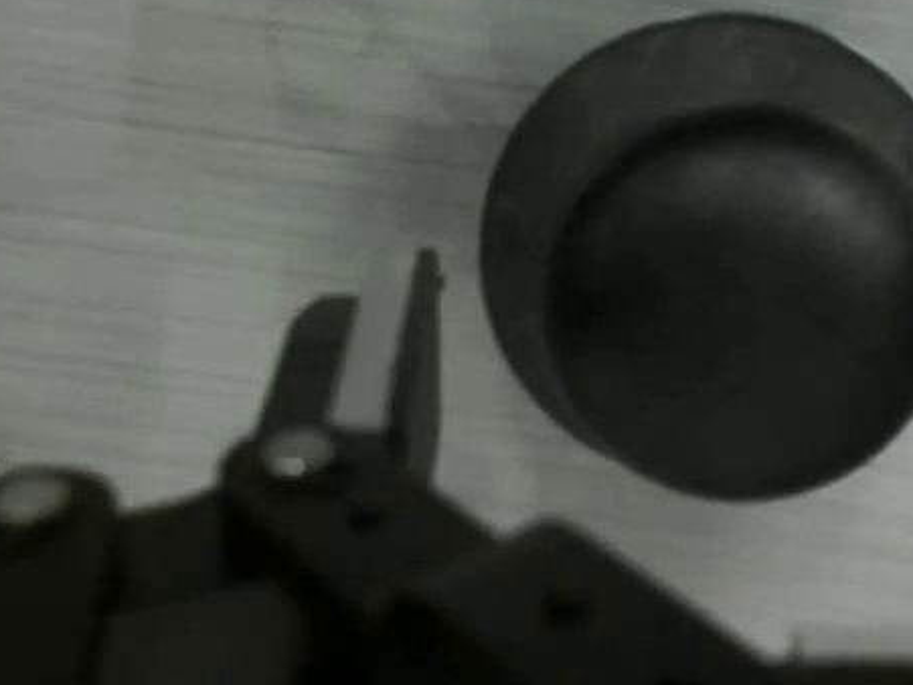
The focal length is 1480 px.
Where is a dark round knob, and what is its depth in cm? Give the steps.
Position in the image: (723, 201)
Edges: (656, 479), (788, 23)
Size in pixels = sqrt((788 - 656)**2 + (479 - 23)**2) = 475 px
Real size ~ 5.6 cm
Depth = focal length * real size / size in pixels = 1480 * 5.6 / 475 = 17.4 cm
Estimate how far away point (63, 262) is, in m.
0.223
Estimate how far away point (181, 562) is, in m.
0.111
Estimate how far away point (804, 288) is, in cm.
16.3
